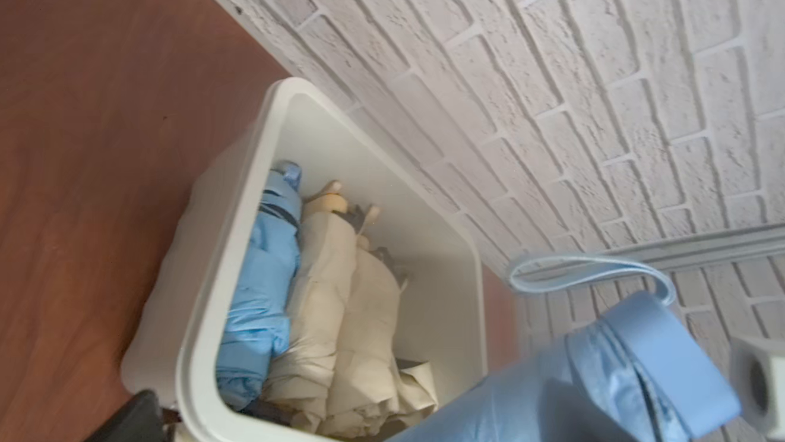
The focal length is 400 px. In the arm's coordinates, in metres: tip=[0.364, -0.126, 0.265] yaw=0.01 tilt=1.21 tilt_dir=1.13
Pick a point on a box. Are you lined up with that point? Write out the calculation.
Box: pixel (228, 262)
Where the gripper would land if lowered vertically: (33, 415)
Offset right in the image ≈ 0.024 m
Offset up in the image ≈ 0.061 m
Image right, in the arm's axes = (cos(yaw), sin(yaw)) = (cos(0.01), sin(0.01)) = (1.000, 0.010)
Image up, in the arm's axes = (-sin(yaw), cos(yaw)) = (-0.010, 1.000)
Move = offset right * image right + offset up * image up = 0.024 * (1.000, 0.010) + 0.061 * (-0.010, 1.000) = (0.023, 0.061) m
New position = tip + move = (0.364, -0.126) + (0.023, 0.061) = (0.387, -0.065) m
Distance to move = sqrt(0.023^2 + 0.061^2) = 0.065 m
Lined up (within 0.02 m)? 0.065 >= 0.02, so no
